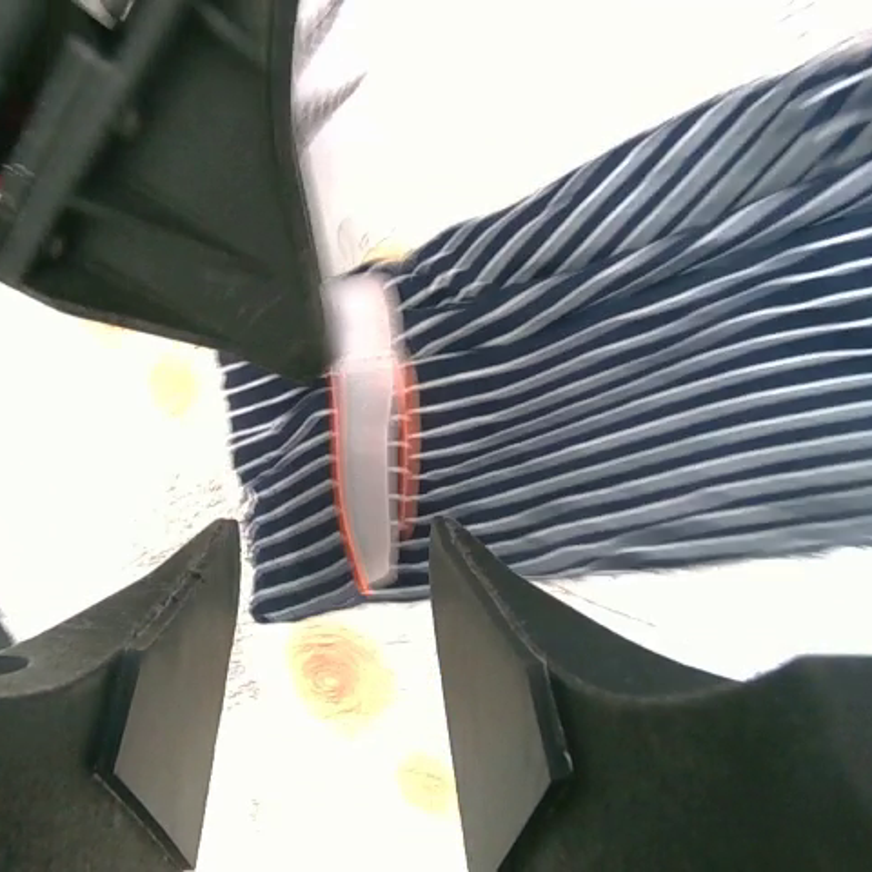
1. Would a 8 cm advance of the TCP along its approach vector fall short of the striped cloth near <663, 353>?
nope
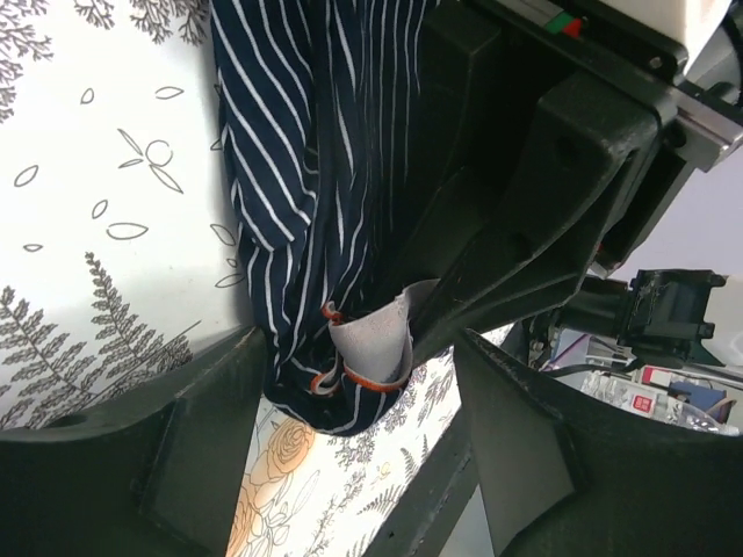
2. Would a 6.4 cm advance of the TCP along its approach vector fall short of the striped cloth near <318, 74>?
nope
